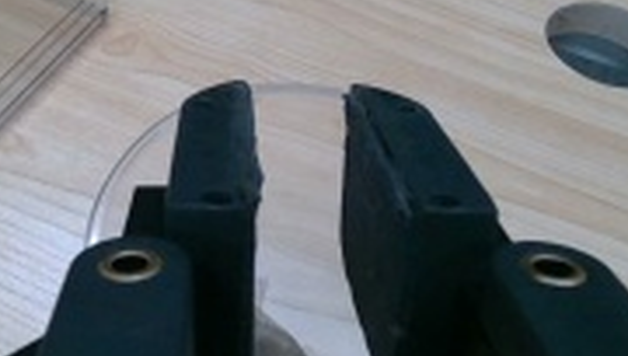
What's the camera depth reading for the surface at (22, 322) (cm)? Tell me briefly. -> 21.2 centimetres, roughly.
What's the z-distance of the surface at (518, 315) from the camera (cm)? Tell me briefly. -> 6.9 centimetres, roughly.
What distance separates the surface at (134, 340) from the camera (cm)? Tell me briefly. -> Looks like 6.0 centimetres.
